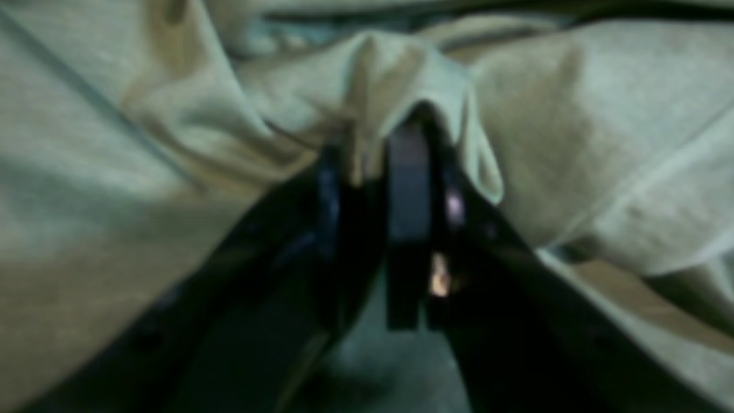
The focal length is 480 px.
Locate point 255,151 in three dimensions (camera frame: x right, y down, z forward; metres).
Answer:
(-0.028, -0.014, 0.120)

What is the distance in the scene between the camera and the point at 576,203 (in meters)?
0.108

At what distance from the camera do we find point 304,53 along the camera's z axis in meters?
0.117

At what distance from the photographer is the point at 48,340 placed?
12.2 centimetres

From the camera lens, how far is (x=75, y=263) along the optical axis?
12.3 centimetres

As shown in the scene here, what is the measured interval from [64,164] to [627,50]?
0.141 meters

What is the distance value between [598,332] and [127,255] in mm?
109

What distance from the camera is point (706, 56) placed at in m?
0.110

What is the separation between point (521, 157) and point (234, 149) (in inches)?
2.78

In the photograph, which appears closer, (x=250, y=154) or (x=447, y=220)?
(x=447, y=220)

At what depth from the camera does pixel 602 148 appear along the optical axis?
107 millimetres

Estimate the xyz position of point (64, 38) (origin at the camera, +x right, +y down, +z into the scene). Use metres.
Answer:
(-0.078, -0.043, 0.123)

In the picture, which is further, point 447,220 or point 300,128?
point 300,128

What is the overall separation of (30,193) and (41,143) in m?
0.013

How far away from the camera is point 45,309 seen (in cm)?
12.2

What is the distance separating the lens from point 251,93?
0.117 metres

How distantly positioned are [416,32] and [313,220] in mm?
60

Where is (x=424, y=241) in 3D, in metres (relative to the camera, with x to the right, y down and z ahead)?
(0.011, 0.007, 0.093)

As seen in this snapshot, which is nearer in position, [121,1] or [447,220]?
[447,220]

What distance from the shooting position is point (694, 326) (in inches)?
4.38

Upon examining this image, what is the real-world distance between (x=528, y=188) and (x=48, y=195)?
118mm
